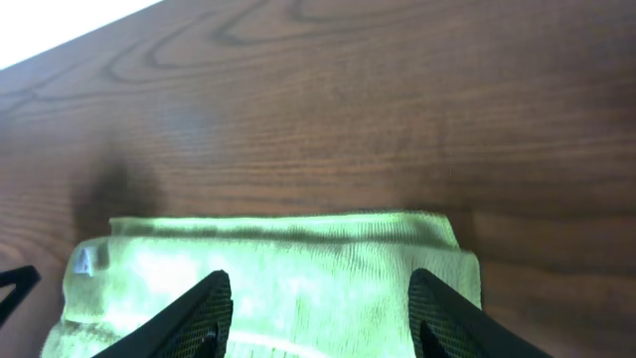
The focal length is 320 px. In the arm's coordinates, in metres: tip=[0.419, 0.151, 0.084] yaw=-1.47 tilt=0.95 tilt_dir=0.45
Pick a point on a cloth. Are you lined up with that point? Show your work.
Cloth: at (319, 268)
Spot straight below the gripper: (383, 309)
Error right in the image ≈ -0.034 m
Error up in the image ≈ 0.022 m
Image right, in the arm's axes = (cos(yaw), sin(yaw)) = (cos(-1.47), sin(-1.47)) = (0.101, -0.995)
Image up, in the arm's axes = (-sin(yaw), cos(yaw)) = (0.995, 0.101)
Move = error right * image right + error up * image up = -0.034 * (0.101, -0.995) + 0.022 * (0.995, 0.101) = (0.018, 0.036) m
Target = tip + move = (0.419, 0.151) + (0.018, 0.036) = (0.437, 0.187) m
Length of the move = sqrt(0.018^2 + 0.036^2) = 0.040 m
Lined up (within 0.02 m)? 0.040 >= 0.02, so no
